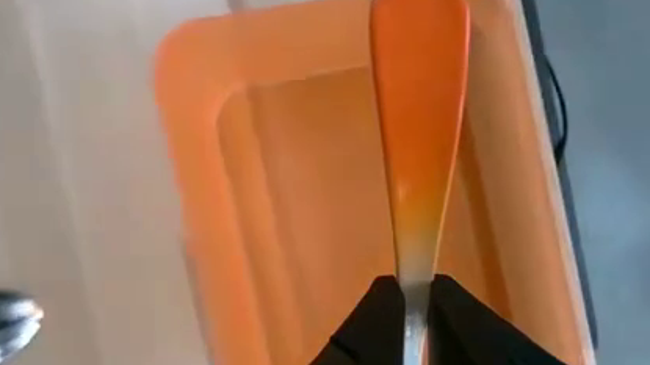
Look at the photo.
The spot at <199, 357> lies at roughly 0.23 metres from the camera.
The picture puts the orange-handled spoon at <417, 165> at a depth of 0.09 metres.
The depth of the spot at <621, 248> is 0.97 metres.
